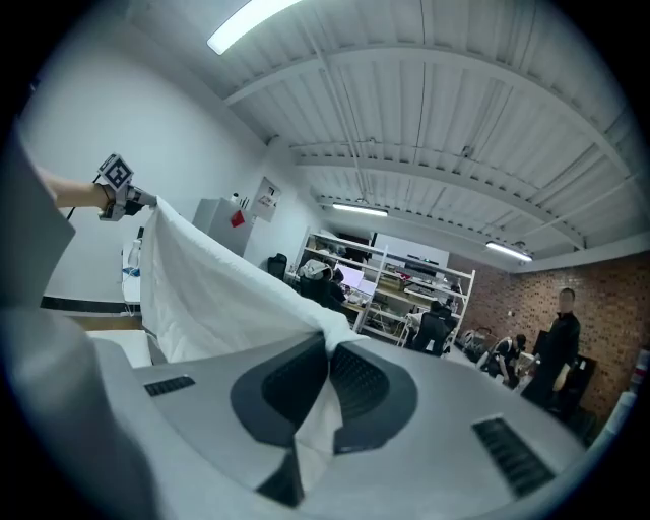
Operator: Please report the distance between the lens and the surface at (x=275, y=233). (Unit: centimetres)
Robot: 255.4 centimetres
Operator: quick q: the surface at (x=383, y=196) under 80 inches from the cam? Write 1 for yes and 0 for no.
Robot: 0
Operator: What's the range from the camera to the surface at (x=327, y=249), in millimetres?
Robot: 4049 millimetres
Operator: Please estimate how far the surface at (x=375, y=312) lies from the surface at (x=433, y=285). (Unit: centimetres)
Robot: 132.8 centimetres
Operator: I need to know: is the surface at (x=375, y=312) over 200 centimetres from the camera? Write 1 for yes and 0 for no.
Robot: 1
